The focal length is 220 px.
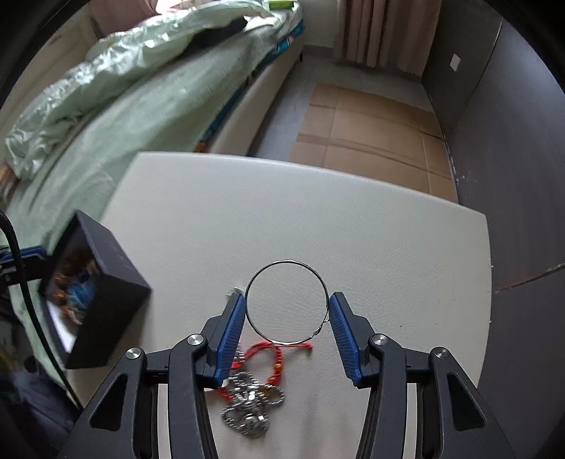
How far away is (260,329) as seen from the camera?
0.498ft

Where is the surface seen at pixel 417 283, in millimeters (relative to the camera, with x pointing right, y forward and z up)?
(106, 151, -33)

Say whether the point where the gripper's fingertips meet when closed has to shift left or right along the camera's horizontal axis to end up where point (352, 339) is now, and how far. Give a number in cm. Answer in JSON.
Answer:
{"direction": "right", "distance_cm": 2.6}

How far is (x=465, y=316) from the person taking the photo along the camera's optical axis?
13.3cm

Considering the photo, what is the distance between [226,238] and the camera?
0.585 feet

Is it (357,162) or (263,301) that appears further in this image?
(357,162)

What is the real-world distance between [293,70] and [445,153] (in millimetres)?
972

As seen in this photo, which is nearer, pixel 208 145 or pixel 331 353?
pixel 331 353

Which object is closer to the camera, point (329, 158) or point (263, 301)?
point (263, 301)

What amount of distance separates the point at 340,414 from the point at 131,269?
8.40 inches

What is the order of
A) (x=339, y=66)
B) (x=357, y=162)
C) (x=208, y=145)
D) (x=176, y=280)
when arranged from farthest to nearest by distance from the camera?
(x=339, y=66) → (x=357, y=162) → (x=208, y=145) → (x=176, y=280)

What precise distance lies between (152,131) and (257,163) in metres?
0.22

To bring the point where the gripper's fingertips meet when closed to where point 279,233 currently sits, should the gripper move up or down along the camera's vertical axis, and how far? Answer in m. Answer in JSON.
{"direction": "up", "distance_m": 0.044}

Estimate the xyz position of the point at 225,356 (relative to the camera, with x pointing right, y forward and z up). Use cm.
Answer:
(-2.4, 7.6, -4.5)

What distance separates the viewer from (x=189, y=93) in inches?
11.97

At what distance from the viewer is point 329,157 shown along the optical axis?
74.8cm

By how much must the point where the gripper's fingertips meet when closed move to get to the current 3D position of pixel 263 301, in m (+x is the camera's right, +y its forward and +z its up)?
(-0.017, 0.030, -0.007)

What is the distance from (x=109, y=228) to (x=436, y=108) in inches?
54.97

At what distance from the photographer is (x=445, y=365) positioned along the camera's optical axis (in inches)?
2.16

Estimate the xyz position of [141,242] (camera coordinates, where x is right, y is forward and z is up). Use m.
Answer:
(-0.144, 0.184, 0.001)

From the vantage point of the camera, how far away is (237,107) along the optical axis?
1.654 feet

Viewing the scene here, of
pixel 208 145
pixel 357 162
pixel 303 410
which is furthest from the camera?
pixel 357 162

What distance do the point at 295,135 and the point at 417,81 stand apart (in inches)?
43.17

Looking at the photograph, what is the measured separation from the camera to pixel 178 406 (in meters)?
0.04

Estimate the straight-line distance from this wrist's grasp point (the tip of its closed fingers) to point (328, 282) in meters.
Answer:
0.04

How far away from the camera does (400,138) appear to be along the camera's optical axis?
765 mm

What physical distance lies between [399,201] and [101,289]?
0.25m
